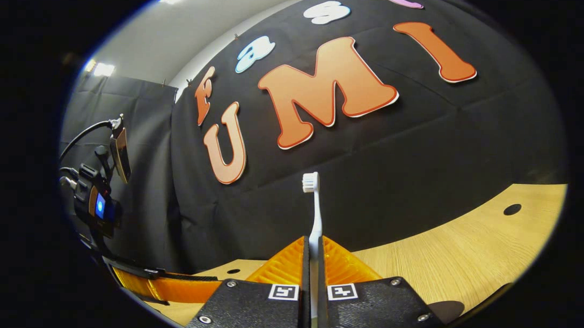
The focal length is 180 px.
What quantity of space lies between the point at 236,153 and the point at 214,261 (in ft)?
2.259

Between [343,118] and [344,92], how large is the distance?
8.0cm

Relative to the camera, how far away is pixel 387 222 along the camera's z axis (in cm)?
35.7

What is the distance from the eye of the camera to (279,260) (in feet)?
0.326

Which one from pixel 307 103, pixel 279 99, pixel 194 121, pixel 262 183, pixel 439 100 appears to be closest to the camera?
pixel 439 100

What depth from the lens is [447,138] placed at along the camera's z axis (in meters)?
0.267

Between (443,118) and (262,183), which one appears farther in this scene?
(262,183)

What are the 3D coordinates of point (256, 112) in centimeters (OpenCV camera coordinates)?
(-12.7, -20.0, 56.3)

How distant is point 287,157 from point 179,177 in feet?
2.659

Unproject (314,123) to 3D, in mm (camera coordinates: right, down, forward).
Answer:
(60, -124, 446)

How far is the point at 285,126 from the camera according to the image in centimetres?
49.4

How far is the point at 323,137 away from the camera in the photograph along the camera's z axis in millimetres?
436

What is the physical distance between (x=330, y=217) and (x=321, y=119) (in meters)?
0.303

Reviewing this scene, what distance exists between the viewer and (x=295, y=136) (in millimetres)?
479

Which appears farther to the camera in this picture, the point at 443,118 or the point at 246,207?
the point at 246,207

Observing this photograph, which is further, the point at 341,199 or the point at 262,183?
the point at 262,183

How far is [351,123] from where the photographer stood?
394mm

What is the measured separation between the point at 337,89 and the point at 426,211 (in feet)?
1.378

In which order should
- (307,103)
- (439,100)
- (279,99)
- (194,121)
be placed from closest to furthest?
(439,100) < (307,103) < (279,99) < (194,121)

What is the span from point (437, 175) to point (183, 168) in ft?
3.758

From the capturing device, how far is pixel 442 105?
0.264m

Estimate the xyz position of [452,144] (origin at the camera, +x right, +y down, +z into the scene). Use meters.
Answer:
(0.367, -0.053, 0.261)

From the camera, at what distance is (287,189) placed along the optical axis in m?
0.508
